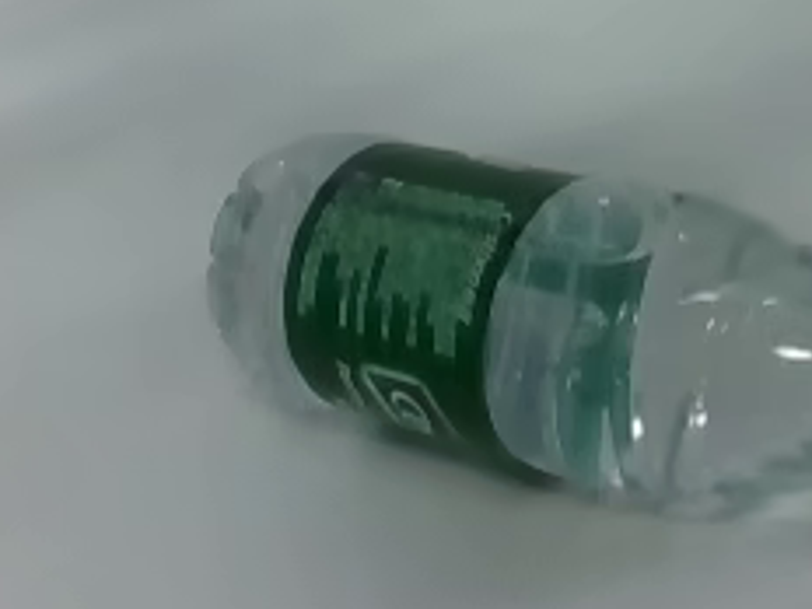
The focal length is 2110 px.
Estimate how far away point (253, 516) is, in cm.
44.2
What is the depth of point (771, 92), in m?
0.571
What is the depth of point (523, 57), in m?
0.616
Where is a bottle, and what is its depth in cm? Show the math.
Position in the image: (614, 341)
Endpoints: (581, 492), (669, 193)
Size in pixels = sqrt((669 - 581)^2 + (492 - 193)^2) = 312 px
Real size ≈ 6.1 cm
Distance from the camera = focal length * real size / size in pixels = 2110 * 6.1 / 312 = 41.3 cm
